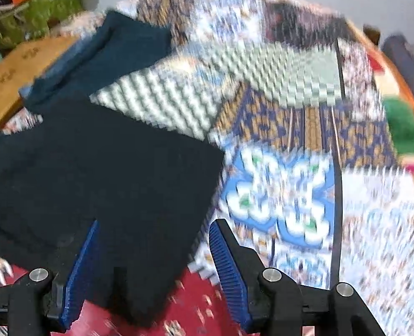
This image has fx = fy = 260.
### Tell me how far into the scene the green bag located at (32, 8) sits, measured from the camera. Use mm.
The camera is 1047 millimeters from the green bag located at (32, 8).

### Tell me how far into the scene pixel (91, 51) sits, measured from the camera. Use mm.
The camera is 501 millimeters from pixel (91, 51).

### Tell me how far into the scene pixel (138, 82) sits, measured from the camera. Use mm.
The camera is 374 millimeters from pixel (138, 82).

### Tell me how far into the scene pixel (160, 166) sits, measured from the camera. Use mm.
The camera is 250 millimeters from pixel (160, 166).

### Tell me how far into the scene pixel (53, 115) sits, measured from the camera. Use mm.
The camera is 300 millimeters from pixel (53, 115).

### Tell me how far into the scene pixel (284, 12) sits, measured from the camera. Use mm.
The camera is 581 millimeters from pixel (284, 12).

